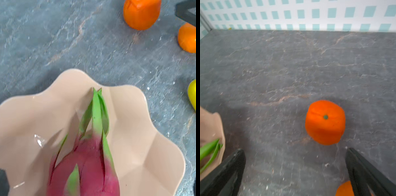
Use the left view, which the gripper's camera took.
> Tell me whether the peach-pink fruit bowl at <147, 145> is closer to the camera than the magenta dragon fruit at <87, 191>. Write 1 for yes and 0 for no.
0
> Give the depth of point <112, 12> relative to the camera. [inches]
approx. 15.3 inches
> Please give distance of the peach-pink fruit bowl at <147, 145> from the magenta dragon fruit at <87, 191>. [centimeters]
approx. 11.0 centimeters
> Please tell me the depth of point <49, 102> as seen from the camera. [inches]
approx. 10.7 inches
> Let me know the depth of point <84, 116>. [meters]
approx. 0.263 meters
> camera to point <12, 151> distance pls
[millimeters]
approx. 251 millimeters
